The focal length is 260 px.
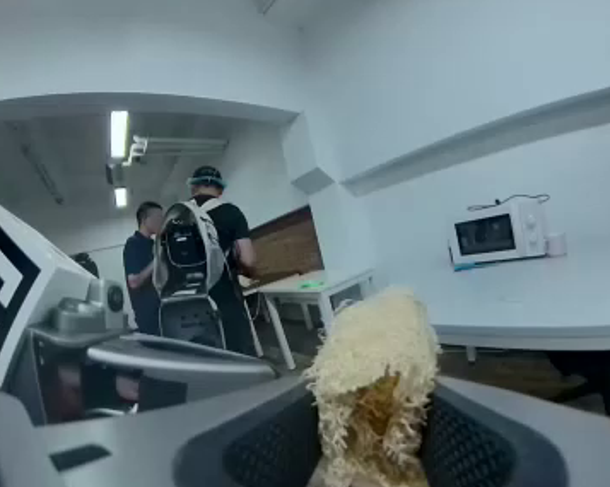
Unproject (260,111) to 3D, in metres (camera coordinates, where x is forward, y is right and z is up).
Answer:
(1.943, -0.378, 1.024)

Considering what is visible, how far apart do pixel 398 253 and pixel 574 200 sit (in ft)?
4.078

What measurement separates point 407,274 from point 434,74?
140.8cm

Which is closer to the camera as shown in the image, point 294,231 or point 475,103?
point 475,103

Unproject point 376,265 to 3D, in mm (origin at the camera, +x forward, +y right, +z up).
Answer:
(2079, 593, -187)

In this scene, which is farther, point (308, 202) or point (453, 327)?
point (308, 202)

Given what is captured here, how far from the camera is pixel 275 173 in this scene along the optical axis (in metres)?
2.897

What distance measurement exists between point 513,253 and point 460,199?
661mm

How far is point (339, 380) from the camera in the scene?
0.272ft

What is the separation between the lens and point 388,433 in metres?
0.082

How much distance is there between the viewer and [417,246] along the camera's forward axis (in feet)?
5.674

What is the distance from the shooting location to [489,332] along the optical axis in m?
0.460

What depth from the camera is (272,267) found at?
3515 mm

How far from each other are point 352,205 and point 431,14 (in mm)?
1512

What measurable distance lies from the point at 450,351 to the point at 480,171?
1286 mm

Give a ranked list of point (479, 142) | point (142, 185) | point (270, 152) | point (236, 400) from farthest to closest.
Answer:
point (142, 185) > point (270, 152) > point (479, 142) > point (236, 400)

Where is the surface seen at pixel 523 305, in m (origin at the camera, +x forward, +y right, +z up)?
(0.479, 0.532, -0.156)

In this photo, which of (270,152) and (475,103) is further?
(270,152)

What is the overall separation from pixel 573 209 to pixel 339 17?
2244 mm

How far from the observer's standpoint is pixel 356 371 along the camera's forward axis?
0.259 ft

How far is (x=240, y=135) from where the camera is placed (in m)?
3.446

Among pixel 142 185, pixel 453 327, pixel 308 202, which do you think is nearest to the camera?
pixel 453 327

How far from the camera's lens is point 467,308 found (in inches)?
23.20
